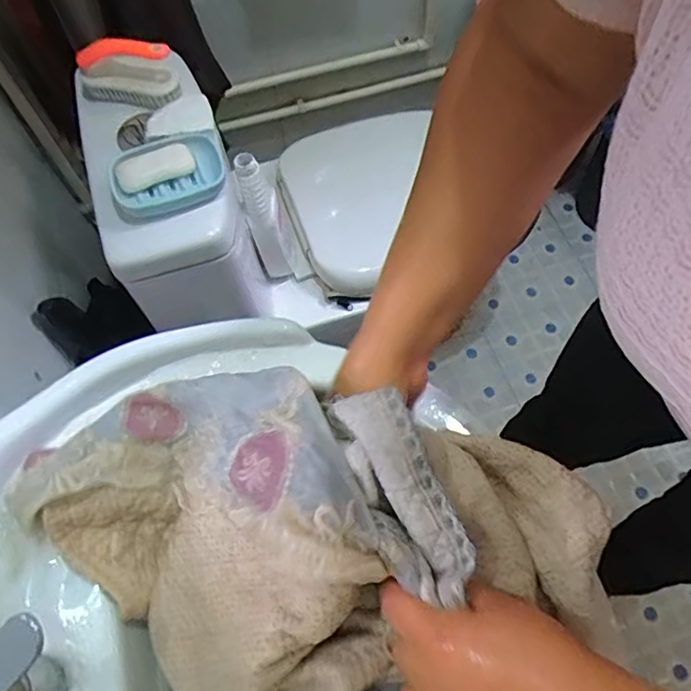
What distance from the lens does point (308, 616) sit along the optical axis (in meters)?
0.32

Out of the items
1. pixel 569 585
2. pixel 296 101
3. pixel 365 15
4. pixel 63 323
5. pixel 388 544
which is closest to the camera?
pixel 388 544

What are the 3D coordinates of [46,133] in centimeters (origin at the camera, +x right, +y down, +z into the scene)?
(-45.7, -32.3, 86.7)

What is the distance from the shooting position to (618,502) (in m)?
1.19

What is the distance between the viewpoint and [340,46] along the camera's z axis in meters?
1.27

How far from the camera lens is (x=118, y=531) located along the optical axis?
0.42m

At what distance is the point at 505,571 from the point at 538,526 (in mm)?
37

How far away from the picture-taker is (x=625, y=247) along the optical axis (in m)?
0.24

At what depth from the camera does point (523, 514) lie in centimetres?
36.7

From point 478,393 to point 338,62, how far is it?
0.83 metres

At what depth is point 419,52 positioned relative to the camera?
1.32 metres

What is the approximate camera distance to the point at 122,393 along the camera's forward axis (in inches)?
18.06

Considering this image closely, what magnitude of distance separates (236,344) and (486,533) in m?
0.25

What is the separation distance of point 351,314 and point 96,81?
0.47m

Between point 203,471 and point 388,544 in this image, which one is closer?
point 388,544

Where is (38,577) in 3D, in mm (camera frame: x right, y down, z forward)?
(-226, 171, 418)

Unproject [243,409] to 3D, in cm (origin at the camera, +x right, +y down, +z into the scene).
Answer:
(-6.7, 4.2, 37.0)

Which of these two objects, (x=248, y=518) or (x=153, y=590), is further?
(x=153, y=590)

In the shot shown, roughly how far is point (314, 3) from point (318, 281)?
637 mm

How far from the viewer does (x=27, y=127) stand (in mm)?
828

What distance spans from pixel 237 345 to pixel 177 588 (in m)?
0.19

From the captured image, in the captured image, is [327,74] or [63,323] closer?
[63,323]

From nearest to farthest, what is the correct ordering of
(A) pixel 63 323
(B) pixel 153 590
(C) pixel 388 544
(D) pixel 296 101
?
(C) pixel 388 544 → (B) pixel 153 590 → (A) pixel 63 323 → (D) pixel 296 101
